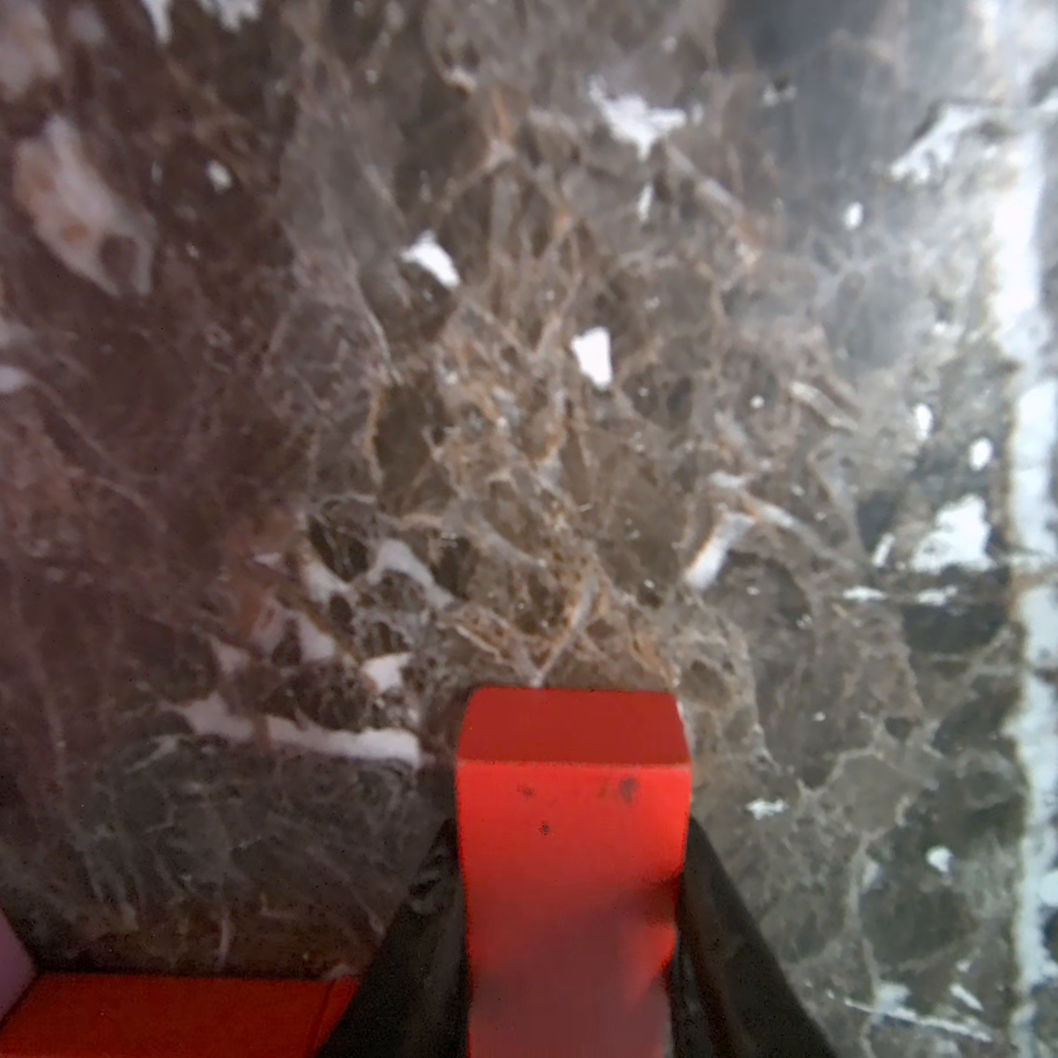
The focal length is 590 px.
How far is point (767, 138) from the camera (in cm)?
6.0
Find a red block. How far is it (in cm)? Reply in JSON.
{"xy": [571, 762], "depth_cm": 7.6}
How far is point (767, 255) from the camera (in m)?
0.064
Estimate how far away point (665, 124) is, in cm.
6.0
